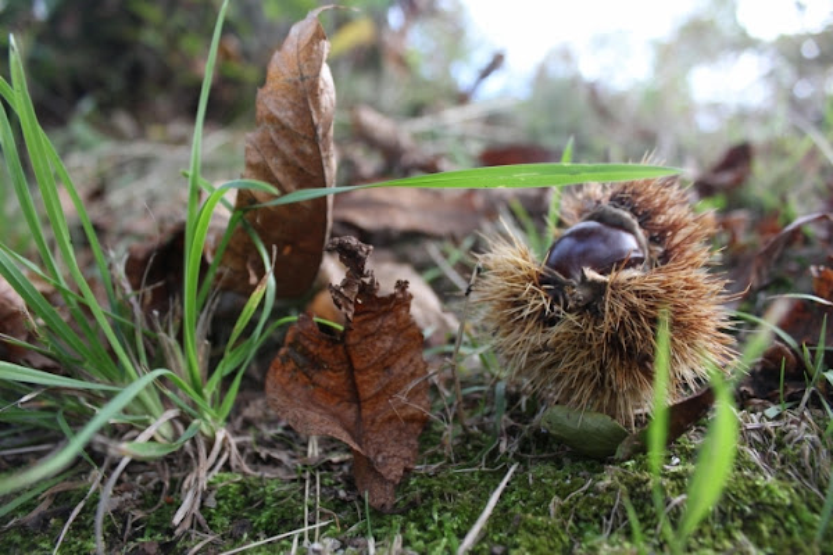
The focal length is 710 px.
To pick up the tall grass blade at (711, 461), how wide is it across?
0.3 inches.
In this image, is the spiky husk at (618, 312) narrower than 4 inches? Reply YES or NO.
YES.
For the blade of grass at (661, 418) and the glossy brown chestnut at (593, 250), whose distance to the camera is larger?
The glossy brown chestnut.
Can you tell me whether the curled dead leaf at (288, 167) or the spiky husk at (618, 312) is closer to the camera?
The spiky husk.
